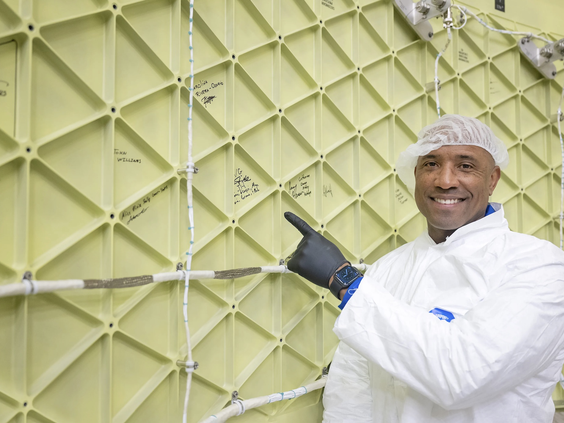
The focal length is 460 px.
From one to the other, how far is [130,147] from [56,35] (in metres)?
0.23

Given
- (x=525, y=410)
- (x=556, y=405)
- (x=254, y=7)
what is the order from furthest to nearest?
(x=556, y=405)
(x=254, y=7)
(x=525, y=410)

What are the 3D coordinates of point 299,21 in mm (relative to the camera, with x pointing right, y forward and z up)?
(45, 1168, 486)

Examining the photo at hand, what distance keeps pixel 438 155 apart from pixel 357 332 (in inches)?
19.9

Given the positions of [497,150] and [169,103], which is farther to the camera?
[497,150]

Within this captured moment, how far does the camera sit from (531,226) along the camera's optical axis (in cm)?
159

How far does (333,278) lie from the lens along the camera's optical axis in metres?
0.94

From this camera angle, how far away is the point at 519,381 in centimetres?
82

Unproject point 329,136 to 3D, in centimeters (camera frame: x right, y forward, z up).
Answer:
(13, 123, 20)

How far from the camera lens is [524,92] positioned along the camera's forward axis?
1.60 m

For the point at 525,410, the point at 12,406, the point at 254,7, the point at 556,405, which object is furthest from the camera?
the point at 556,405

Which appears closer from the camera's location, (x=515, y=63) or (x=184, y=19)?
(x=184, y=19)

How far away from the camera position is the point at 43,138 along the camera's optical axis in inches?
30.3

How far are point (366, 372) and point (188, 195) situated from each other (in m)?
0.59

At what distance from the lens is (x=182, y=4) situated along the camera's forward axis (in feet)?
3.17

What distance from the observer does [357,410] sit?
1.07 m

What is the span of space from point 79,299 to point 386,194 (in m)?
0.88

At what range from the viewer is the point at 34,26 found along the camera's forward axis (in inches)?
29.8

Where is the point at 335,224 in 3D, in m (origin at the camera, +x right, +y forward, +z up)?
(0.15, 1.24, -0.04)

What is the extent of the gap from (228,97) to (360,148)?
43 centimetres

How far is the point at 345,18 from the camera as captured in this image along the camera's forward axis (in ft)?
4.16

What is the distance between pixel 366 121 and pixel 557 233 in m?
0.87
